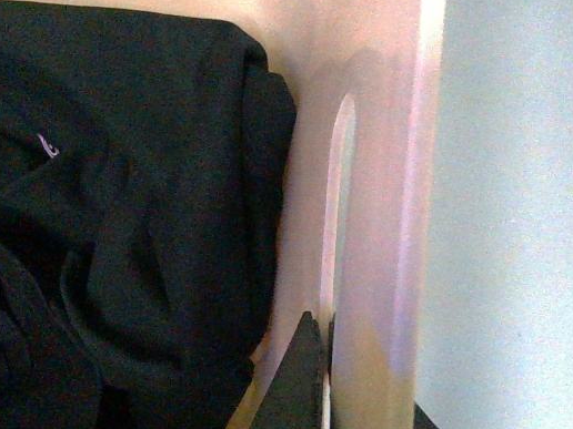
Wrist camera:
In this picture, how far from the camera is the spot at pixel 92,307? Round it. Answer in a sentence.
The spot at pixel 92,307 lies at roughly 18 centimeters from the camera.

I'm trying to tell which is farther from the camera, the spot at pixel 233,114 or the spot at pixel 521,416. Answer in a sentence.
Between the spot at pixel 521,416 and the spot at pixel 233,114, the one that lies farther from the camera is the spot at pixel 521,416.

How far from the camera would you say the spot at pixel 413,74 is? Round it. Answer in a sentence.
Relative to the camera, the spot at pixel 413,74 sits at a depth of 6 centimeters.

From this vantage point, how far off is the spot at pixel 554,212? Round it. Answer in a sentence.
The estimated depth of the spot at pixel 554,212 from the camera is 38 centimeters.

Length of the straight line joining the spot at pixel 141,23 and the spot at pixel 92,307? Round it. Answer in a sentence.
The real-world distance between the spot at pixel 141,23 and the spot at pixel 92,307 is approximately 12 centimeters.

